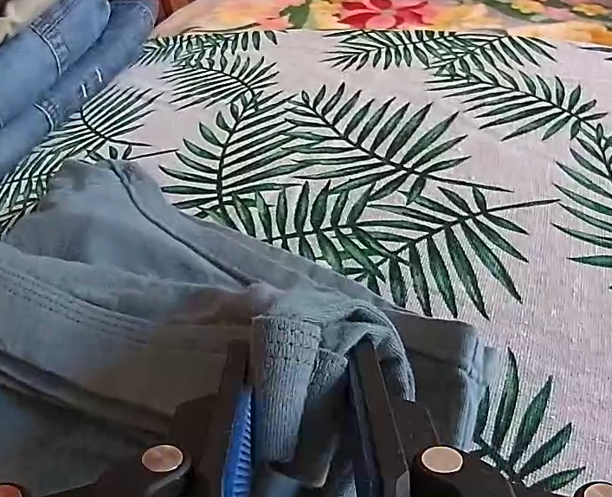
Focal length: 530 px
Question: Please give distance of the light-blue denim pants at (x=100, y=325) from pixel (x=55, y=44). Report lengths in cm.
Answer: 27.8 cm

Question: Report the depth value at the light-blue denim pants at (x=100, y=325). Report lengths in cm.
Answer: 15.0 cm

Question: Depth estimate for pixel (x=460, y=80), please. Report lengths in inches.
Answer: 12.5 in

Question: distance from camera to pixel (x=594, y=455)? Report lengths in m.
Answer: 0.144 m

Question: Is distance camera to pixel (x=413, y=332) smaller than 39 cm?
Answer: Yes

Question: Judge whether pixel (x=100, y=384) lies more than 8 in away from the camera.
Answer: No

